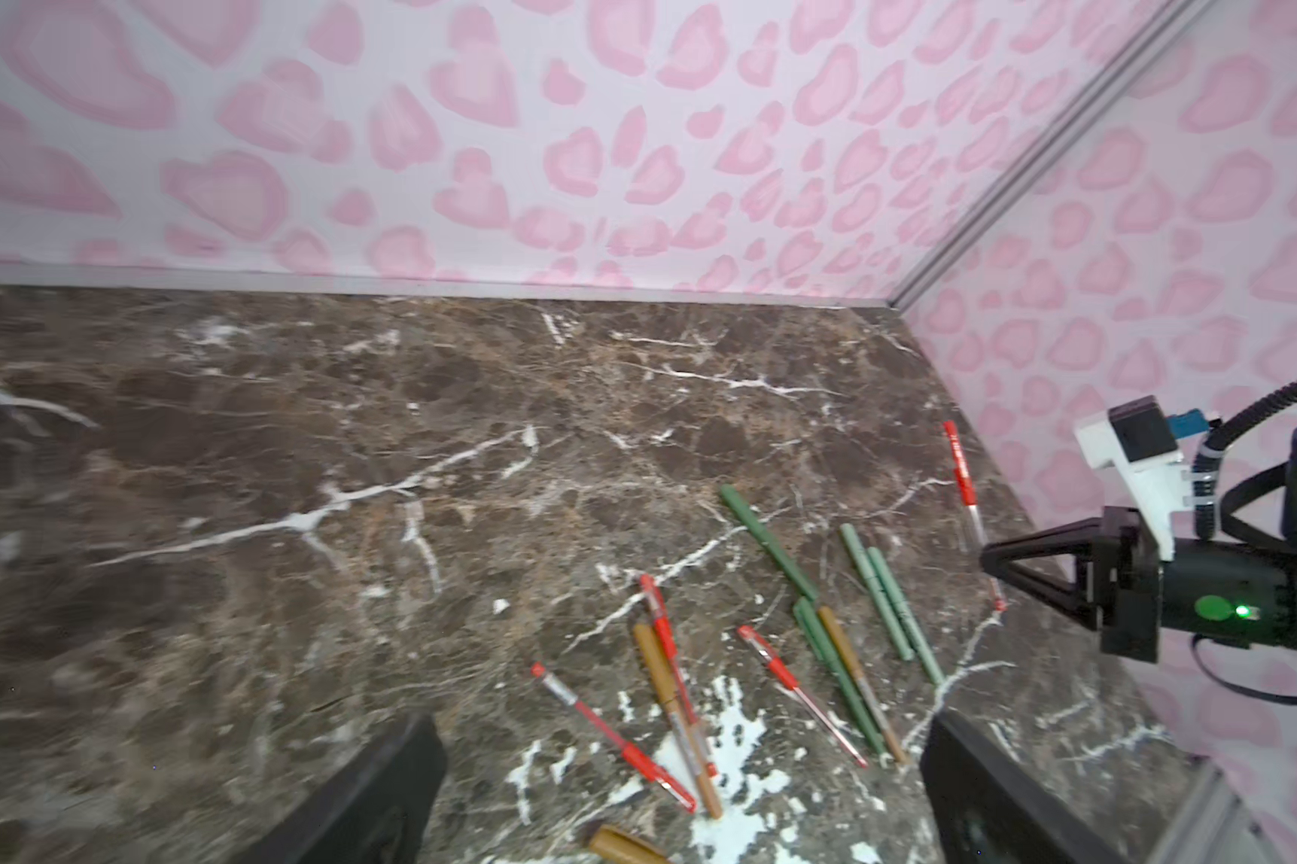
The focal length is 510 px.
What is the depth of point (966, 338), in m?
0.834
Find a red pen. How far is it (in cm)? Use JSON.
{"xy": [552, 682], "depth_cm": 36.0}
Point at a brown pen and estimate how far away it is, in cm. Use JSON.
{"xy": [622, 848], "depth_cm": 32.8}
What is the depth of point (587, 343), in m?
0.539
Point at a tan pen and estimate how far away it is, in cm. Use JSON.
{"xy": [827, 616], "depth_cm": 48.6}
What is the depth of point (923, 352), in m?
0.877
